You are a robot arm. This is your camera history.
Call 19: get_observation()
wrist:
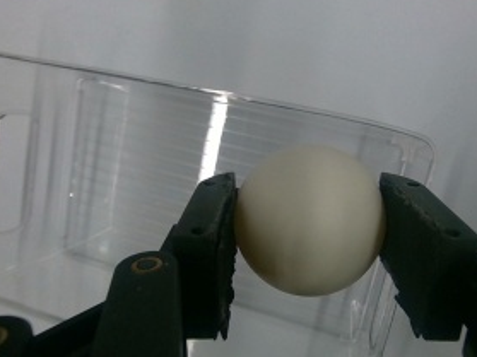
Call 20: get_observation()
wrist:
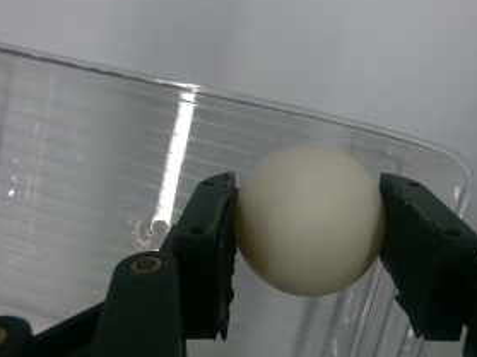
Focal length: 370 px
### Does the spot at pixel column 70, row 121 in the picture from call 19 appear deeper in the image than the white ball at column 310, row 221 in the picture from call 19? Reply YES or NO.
YES

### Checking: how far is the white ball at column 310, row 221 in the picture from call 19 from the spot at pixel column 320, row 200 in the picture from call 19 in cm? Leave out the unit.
0.5

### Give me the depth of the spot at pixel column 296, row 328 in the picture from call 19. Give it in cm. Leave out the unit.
28.9

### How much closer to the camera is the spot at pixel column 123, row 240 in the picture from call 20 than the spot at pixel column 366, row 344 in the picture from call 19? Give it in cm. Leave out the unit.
4.4

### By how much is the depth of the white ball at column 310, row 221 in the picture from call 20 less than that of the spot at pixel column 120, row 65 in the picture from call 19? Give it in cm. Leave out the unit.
22.4

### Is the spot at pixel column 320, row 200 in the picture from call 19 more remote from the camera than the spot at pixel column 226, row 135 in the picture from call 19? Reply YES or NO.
NO

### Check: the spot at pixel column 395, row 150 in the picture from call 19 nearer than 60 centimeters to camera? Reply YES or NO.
YES

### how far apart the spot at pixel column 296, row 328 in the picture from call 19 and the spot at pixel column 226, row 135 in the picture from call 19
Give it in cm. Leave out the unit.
16.0

